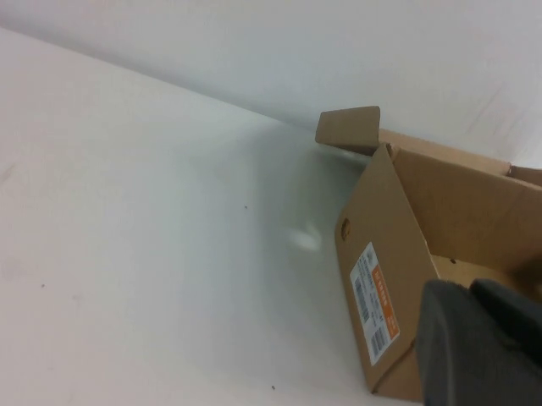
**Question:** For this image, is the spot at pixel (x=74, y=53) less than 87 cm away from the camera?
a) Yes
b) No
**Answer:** a) Yes

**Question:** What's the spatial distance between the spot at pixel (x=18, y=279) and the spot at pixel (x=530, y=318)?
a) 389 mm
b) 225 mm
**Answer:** a) 389 mm

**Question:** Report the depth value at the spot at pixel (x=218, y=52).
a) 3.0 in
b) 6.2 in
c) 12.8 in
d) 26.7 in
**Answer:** d) 26.7 in

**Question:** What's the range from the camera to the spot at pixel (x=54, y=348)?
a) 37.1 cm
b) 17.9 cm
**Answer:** a) 37.1 cm

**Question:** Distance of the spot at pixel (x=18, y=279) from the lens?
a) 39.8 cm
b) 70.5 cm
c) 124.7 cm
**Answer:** a) 39.8 cm

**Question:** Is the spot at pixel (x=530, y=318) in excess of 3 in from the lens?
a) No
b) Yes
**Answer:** b) Yes

